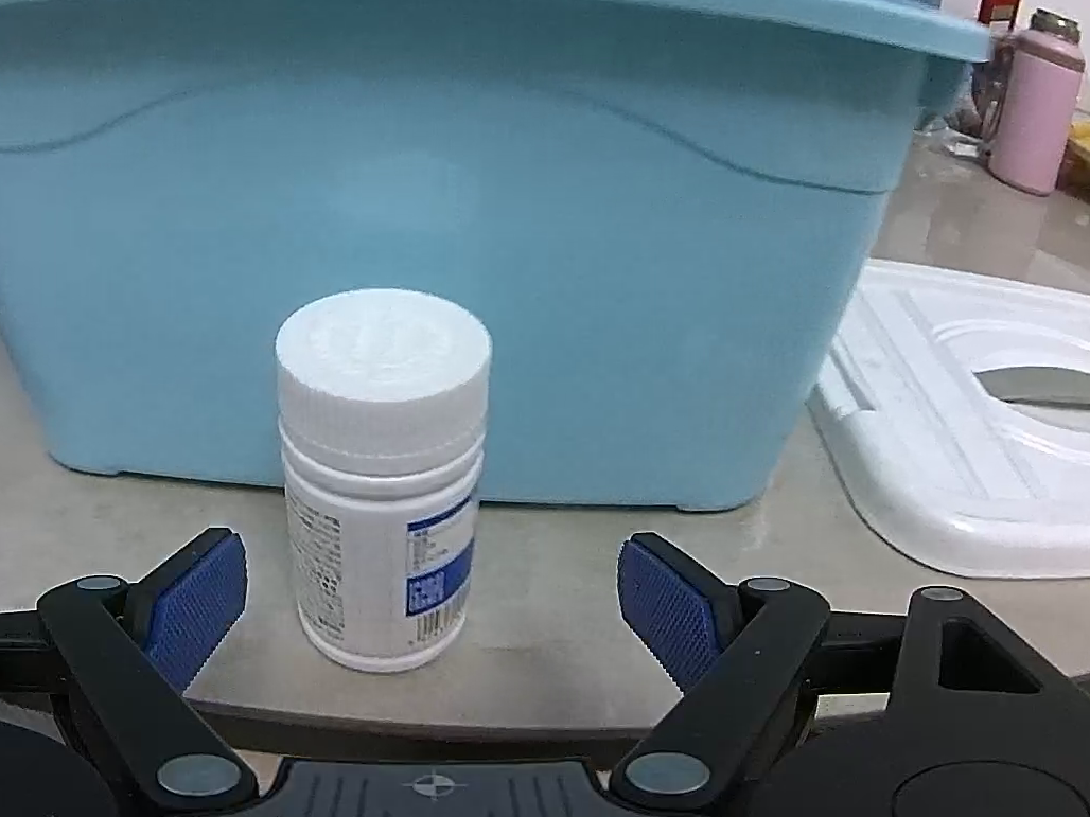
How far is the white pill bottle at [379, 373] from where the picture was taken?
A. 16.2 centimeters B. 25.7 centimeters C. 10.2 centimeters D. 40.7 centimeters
A
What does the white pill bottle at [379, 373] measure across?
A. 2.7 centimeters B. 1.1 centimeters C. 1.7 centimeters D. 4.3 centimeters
D
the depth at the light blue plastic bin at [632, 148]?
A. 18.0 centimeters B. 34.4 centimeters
A
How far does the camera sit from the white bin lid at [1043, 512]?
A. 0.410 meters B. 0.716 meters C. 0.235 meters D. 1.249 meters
C
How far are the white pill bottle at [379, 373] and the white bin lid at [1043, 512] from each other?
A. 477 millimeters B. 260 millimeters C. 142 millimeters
B
